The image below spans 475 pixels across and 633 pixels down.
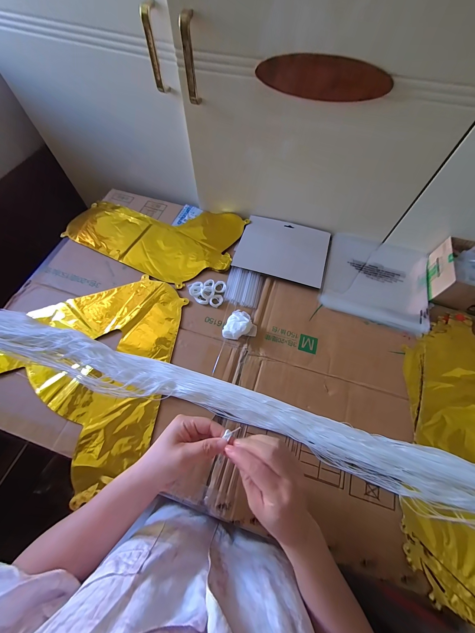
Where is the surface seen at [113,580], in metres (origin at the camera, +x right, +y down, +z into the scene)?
(-0.113, 0.240, 0.220)

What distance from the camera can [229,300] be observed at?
0.50 metres

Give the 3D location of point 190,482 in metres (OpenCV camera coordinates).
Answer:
(-0.072, 0.251, 0.365)

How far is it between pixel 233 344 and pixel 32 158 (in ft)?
3.04

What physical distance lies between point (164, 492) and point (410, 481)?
366 mm

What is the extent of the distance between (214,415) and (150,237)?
42.6cm

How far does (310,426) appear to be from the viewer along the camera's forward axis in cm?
38.2

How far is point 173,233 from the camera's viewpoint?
58.2 cm

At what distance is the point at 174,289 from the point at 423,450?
1.679 ft

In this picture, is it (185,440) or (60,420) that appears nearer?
(185,440)

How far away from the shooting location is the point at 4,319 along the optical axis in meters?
0.45

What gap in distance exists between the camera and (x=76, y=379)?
0.41 m

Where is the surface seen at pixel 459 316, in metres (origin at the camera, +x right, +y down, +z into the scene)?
(0.450, 0.000, 0.488)

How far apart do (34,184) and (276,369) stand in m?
1.02

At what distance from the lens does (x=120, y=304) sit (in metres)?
0.48

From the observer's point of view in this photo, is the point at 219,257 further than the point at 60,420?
Yes

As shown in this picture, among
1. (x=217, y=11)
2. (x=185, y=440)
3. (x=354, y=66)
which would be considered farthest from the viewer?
(x=217, y=11)

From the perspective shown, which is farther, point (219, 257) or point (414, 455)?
point (219, 257)

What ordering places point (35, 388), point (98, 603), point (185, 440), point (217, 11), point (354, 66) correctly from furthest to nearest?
point (217, 11) > point (35, 388) > point (354, 66) > point (185, 440) > point (98, 603)

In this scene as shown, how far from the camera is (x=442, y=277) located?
0.49 m

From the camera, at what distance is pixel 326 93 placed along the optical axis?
0.37 meters

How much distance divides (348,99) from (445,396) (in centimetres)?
50.8

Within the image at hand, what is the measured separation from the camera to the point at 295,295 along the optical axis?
50.7 centimetres
